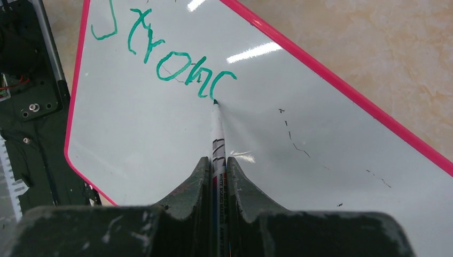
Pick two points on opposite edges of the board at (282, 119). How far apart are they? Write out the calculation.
Physical size ≈ 30.7 cm
Endpoints: (73, 85), (427, 144)
Apparent size = √((427 − 73)² + (144 − 85)²) = 359 px
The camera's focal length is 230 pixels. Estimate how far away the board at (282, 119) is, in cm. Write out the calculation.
Depth = focal length × physical size / apparent size = 230 × 30.7 / 359 = 19.7 cm
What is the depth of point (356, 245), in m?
0.03
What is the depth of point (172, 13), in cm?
16.6
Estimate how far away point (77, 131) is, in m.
0.28
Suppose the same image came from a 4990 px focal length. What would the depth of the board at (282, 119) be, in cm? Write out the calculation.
Depth = focal length × physical size / apparent size = 4990 × 30.7 / 359 = 426.7 cm
